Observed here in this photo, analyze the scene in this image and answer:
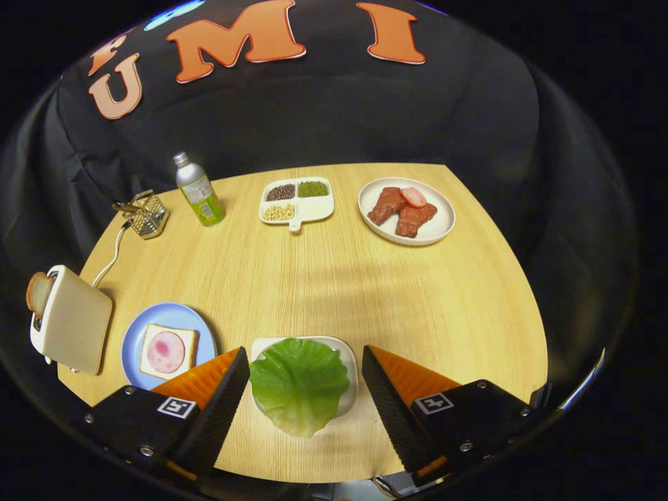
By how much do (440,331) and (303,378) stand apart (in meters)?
0.207

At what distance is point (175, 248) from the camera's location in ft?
1.419

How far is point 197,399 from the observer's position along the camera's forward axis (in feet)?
0.218

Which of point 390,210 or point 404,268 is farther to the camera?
point 390,210

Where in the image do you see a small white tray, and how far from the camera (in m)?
[346,355], 0.274 m

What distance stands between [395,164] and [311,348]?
568mm

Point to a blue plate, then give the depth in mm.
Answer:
(133, 344), 253 mm

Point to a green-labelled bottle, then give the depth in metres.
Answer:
[197,188], 0.385 metres

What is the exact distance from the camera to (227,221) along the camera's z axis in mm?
479

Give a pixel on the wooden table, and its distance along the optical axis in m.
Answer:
(341, 279), 0.360 m

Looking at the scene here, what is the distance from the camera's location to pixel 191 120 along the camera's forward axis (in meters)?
0.475

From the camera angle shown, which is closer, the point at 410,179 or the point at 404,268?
the point at 404,268

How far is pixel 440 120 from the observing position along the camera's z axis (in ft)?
1.552

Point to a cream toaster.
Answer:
[72, 319]

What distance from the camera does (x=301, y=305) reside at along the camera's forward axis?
0.336m

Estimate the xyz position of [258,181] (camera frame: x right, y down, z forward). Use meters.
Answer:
(-0.203, -0.223, 0.581)

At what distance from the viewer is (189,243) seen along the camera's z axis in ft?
1.439

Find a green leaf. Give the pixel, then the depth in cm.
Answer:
(299, 385), 23.3 cm

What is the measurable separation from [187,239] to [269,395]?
41.9 cm

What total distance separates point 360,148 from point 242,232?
0.416 m

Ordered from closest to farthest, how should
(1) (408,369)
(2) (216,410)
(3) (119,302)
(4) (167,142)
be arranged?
(2) (216,410) < (1) (408,369) < (3) (119,302) < (4) (167,142)

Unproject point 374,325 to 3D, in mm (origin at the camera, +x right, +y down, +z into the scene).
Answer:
(60, 121, 308)

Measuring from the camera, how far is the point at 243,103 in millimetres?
452
